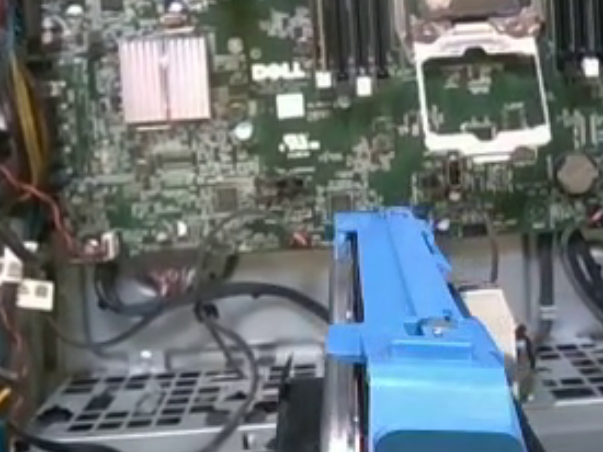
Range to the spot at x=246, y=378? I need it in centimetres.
around 45.4 cm

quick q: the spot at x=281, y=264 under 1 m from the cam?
yes

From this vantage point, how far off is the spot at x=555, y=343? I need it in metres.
around 0.475 m

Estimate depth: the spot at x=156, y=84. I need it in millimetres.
around 440 mm

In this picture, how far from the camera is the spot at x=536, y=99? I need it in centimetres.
around 44.3 cm

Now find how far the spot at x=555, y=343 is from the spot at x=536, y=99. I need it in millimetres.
around 134 mm

